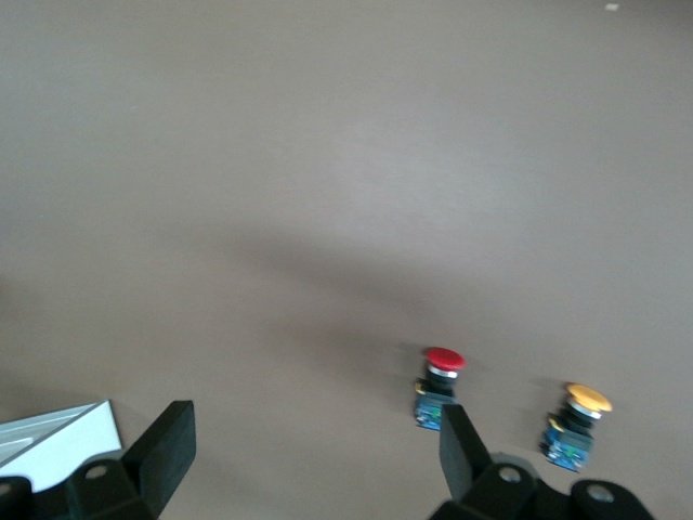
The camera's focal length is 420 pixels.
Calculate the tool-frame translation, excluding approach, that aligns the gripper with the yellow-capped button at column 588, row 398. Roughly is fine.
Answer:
Right 25 centimetres, then down 10 centimetres
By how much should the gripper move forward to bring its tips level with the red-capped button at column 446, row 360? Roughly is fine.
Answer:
Roughly 25 centimetres
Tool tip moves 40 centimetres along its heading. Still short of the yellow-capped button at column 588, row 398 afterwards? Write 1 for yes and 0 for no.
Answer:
0
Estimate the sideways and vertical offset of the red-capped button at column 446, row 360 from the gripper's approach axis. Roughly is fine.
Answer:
Right 11 centimetres, then down 7 centimetres
